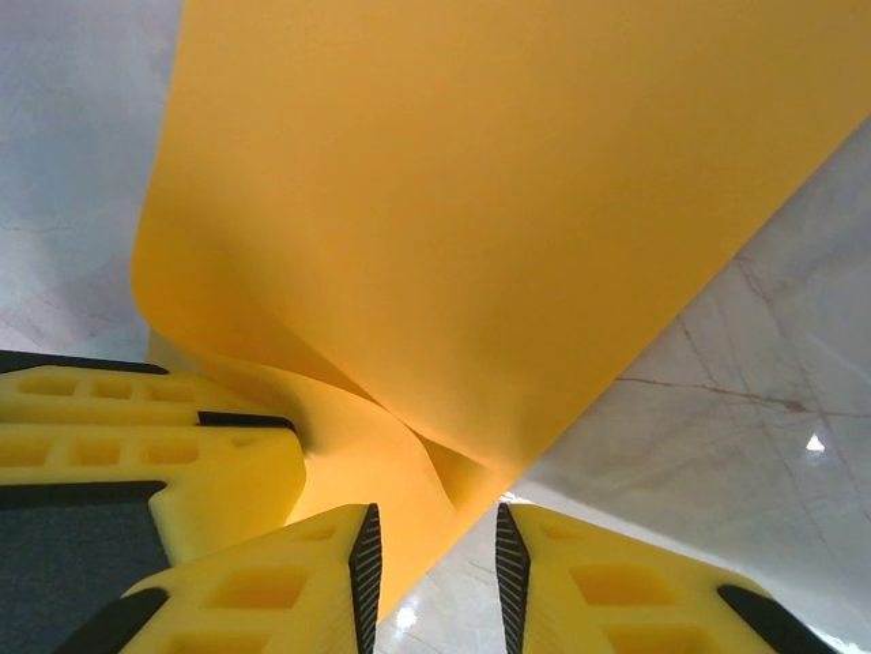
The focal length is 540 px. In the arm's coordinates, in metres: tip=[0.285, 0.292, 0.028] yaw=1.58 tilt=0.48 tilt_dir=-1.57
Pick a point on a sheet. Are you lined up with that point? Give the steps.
Sheet: at (478, 205)
Where the gripper would land: (477, 470)
Gap right in the image ≈ -0.001 m
Gap up in the image ≈ 0.053 m
Image right, in the arm's axes = (cos(yaw), sin(yaw)) = (cos(1.58), sin(1.58)) = (-0.009, 1.000)
Image up, in the arm's axes = (-sin(yaw), cos(yaw)) = (-1.000, -0.009)
Move = gap right × image right + gap up × image up = -0.001 × (-0.009, 1.000) + 0.053 × (-1.000, -0.009) = (-0.053, -0.001) m
Target = tip + move = (0.285, 0.292) + (-0.053, -0.001) = (0.232, 0.291) m
Length of the move = √((-0.053)² + (-0.001)²) = 0.053 m
Lined up (within 0.02 m)? 0.053 ≥ 0.02, so no
